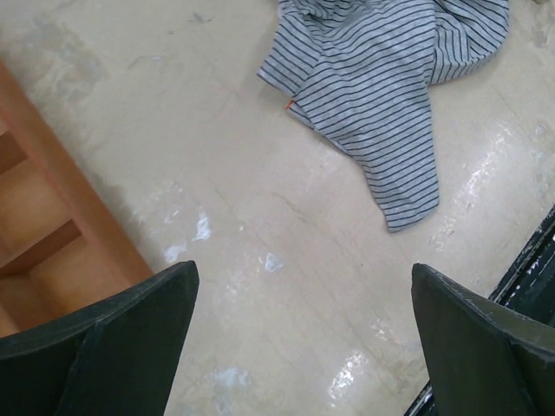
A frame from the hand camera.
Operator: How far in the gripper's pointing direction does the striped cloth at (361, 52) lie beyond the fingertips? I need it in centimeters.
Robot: About 22.4 centimeters
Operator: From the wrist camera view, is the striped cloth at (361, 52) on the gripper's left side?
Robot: No
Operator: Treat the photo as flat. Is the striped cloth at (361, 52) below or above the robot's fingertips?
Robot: Above
